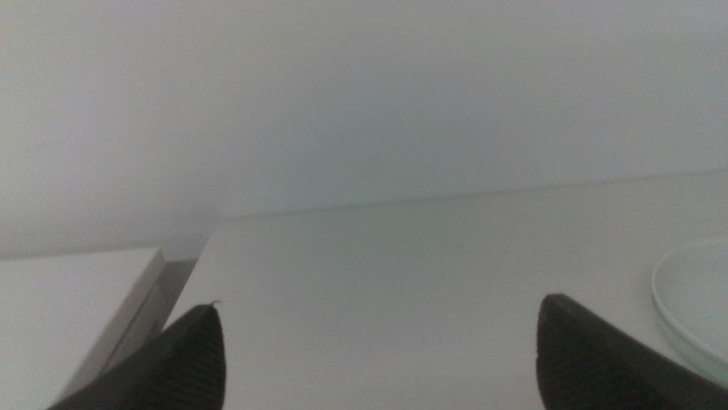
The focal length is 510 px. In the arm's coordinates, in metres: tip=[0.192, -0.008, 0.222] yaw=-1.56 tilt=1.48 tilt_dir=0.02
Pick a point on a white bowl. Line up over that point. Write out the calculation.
White bowl: pixel (691, 269)
Spot straight below the gripper: below the image
Gap right in the image ≈ 0.270 m
Gap up in the image ≈ 0.288 m
Image right, in the arm's axes = (cos(yaw), sin(yaw)) = (cos(-1.56), sin(-1.56)) = (0.011, -1.000)
Image up, in the arm's axes = (-sin(yaw), cos(yaw)) = (1.000, 0.011)
Move = gap right × image right + gap up × image up = 0.270 × (0.011, -1.000) + 0.288 × (1.000, 0.011) = (0.291, -0.267) m
New position = tip + move = (0.192, -0.008) + (0.291, -0.267) = (0.483, -0.275) m
Length of the move = √(0.291² + (-0.267)²) = 0.395 m
Lined up to begin with (within 0.02 m)? 0.395 ≥ 0.02, so no
